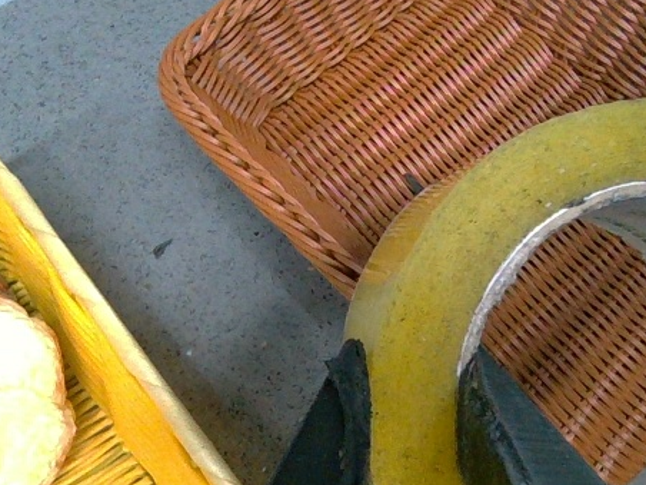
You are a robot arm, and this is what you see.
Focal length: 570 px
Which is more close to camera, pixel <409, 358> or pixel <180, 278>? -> pixel <409, 358>
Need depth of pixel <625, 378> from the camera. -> 26.2 cm
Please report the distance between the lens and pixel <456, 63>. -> 33.6 cm
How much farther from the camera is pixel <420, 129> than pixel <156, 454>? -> 8.6 cm
